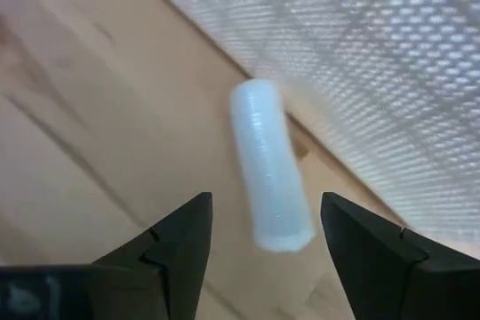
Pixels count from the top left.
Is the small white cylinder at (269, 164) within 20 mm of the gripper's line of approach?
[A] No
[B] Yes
[B]
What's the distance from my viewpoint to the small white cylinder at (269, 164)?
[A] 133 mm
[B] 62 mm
[A]
